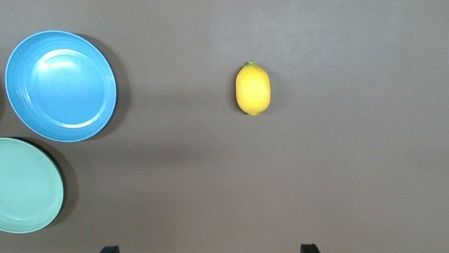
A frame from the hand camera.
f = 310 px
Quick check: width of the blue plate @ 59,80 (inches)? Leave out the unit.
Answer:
7.7
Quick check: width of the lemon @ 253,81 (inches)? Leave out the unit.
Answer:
2.2
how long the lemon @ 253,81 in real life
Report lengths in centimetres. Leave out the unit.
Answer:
8.9
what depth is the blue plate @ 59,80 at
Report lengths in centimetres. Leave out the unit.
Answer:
55.6
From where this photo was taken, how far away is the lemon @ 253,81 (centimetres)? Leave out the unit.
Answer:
50.2
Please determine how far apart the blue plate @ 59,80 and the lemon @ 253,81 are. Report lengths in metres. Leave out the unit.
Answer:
0.354
